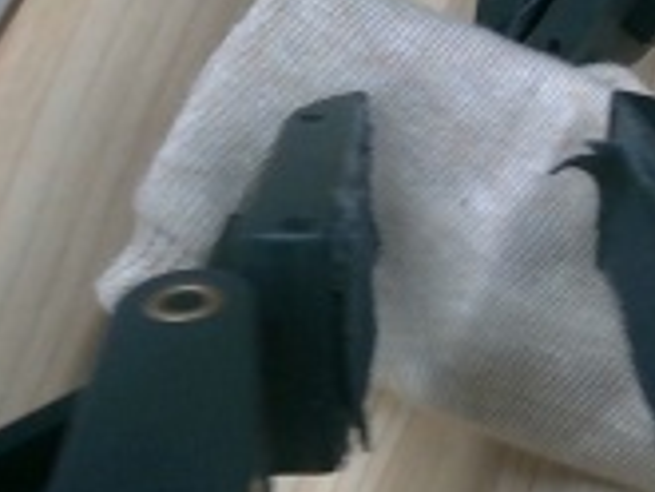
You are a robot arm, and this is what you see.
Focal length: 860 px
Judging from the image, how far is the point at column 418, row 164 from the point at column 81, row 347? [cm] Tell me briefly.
Around 6.9 cm.
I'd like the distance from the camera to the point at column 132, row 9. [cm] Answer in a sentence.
I'd estimate 15.7 cm.
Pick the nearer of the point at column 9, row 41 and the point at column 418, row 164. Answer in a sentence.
The closer one is the point at column 418, row 164.
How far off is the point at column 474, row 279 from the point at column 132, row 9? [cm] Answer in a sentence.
The distance is about 9.2 cm.
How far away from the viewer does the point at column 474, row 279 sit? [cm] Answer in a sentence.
Its depth is about 9.6 cm.
